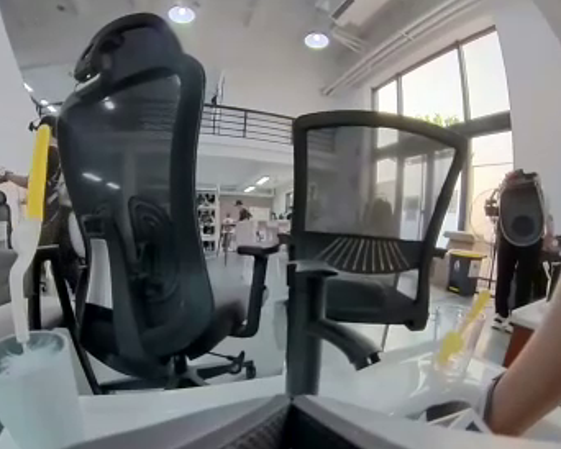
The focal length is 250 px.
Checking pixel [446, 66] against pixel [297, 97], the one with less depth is pixel [446, 66].
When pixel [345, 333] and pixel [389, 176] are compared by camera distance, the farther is pixel [389, 176].
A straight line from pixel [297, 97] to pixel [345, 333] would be 6.54 m long.
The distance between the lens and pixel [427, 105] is 4.23 m.
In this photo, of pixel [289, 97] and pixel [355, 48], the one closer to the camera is pixel [355, 48].
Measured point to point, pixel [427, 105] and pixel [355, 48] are 2.08 m apart.
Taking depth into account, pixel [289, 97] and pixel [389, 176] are 5.95 m apart.
